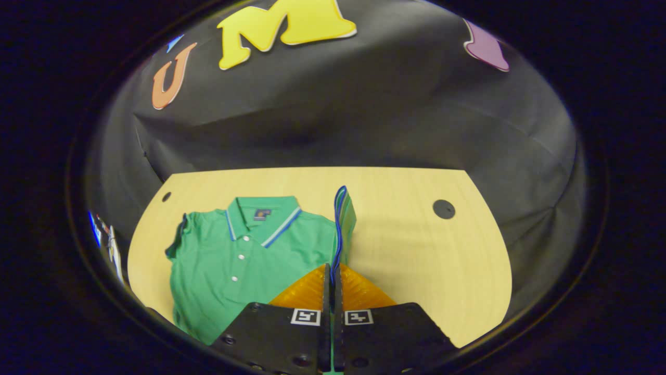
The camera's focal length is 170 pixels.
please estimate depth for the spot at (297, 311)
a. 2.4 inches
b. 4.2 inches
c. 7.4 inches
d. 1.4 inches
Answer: a
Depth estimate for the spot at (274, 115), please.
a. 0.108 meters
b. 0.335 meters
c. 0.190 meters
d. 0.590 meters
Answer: b
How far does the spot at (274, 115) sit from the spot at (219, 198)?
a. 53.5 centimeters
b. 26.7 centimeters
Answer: b
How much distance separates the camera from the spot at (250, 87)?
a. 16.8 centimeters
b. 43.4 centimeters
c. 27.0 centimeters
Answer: c
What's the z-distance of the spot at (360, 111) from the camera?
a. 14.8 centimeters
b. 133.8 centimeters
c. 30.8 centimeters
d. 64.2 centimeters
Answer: c
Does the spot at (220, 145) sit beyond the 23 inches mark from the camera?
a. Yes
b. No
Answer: b
